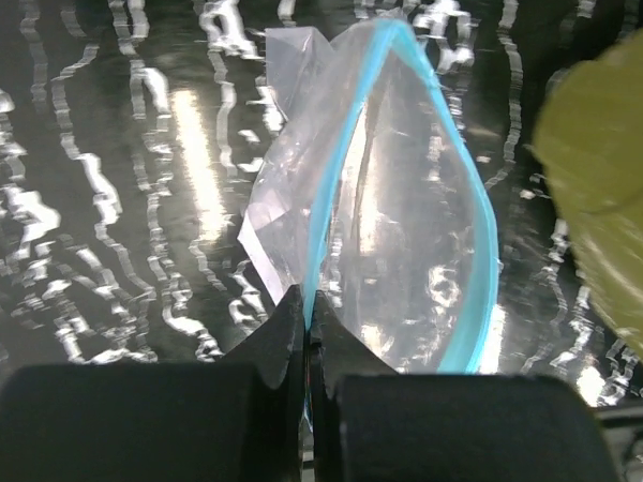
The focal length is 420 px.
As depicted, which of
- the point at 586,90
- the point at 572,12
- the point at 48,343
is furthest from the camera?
the point at 48,343

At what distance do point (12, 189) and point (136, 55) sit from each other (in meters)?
0.132

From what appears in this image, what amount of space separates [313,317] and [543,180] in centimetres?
27.2

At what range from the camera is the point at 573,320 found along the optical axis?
38.5 centimetres

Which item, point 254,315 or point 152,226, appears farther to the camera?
point 254,315

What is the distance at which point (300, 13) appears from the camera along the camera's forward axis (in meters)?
0.249

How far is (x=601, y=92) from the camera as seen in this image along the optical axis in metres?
0.227

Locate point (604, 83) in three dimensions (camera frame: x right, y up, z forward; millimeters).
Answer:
(154, 86, 227)

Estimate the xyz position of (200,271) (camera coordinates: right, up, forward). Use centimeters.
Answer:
(-9.5, -2.4, 32.7)

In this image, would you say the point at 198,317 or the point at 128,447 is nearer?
the point at 128,447

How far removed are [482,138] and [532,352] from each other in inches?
8.87

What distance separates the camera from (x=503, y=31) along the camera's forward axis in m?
0.264

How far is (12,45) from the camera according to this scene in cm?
24.3

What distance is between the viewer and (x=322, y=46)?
0.257 meters

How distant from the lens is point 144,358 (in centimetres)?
36.3

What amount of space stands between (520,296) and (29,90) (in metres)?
0.399

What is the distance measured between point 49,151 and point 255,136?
138 mm

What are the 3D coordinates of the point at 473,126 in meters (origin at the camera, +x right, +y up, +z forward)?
(0.105, 0.079, 0.291)

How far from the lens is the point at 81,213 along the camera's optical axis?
0.296 meters

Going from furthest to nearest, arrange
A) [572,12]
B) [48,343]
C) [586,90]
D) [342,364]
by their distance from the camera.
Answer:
[48,343] > [572,12] > [586,90] > [342,364]

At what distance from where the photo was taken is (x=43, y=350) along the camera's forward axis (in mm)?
350

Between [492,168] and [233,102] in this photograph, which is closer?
[233,102]

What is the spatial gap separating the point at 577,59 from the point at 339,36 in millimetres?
159
